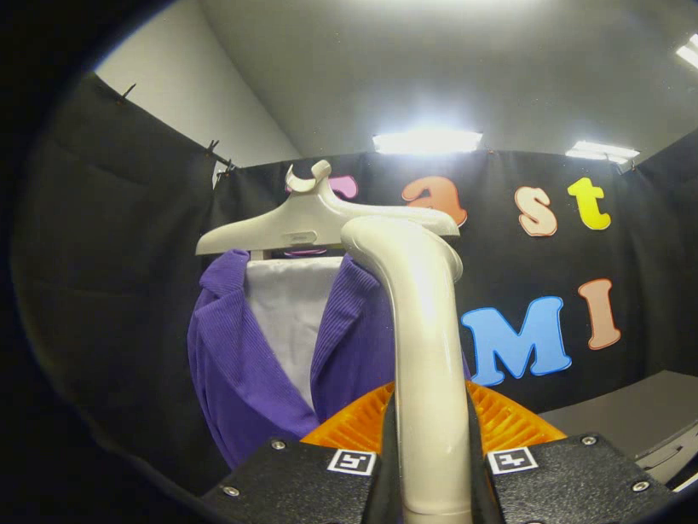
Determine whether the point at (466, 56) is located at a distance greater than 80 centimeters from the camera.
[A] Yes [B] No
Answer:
[A]
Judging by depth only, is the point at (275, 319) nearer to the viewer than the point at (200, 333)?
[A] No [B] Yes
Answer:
[A]
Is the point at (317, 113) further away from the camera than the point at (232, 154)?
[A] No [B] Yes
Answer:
[B]
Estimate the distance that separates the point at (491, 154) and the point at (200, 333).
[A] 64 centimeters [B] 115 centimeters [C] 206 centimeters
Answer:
[B]
